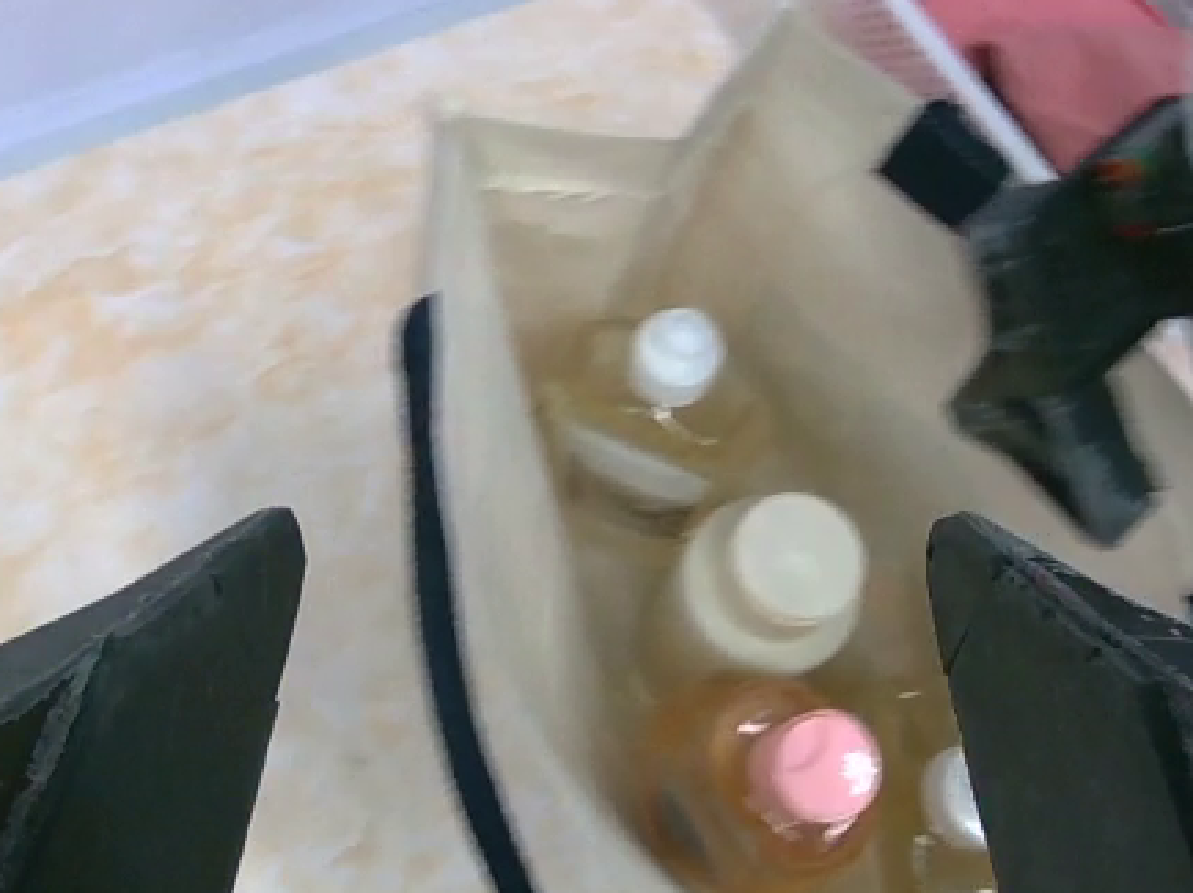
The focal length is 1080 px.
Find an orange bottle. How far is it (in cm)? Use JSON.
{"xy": [765, 778], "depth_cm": 30.1}
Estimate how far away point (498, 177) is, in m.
0.33
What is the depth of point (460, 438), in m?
0.29
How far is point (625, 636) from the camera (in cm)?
47.0
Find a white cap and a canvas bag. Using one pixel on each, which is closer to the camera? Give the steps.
White cap: pixel (680, 344), depth ≈ 36.6 cm
Canvas bag: pixel (757, 221), depth ≈ 41.4 cm
Depths: 36.6 < 41.4
Answer: white cap
